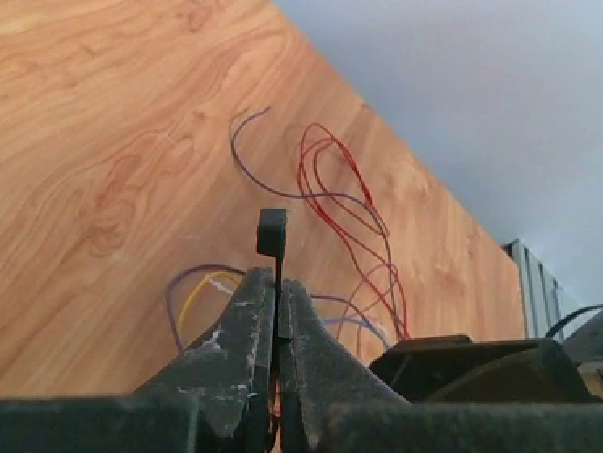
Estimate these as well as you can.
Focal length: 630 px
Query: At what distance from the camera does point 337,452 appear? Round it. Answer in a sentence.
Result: Point 337,452 lies at roughly 0.03 meters from the camera.
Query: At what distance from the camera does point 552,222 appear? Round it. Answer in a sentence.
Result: Point 552,222 lies at roughly 0.77 meters from the camera.
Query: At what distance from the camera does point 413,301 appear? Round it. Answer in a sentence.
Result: Point 413,301 lies at roughly 0.50 meters from the camera.
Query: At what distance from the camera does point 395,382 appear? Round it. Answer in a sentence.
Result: Point 395,382 lies at roughly 0.24 meters from the camera.
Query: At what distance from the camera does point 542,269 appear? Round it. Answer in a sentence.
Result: Point 542,269 lies at roughly 0.80 meters from the camera.
